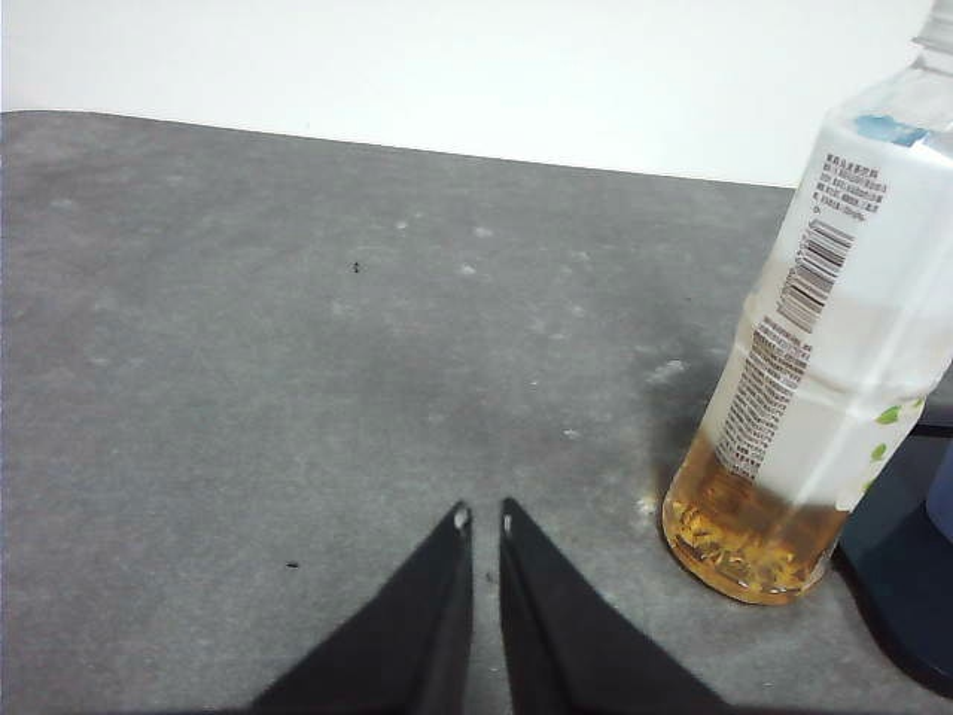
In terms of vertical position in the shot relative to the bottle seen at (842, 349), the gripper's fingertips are further down.
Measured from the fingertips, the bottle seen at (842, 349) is 134 millimetres away.
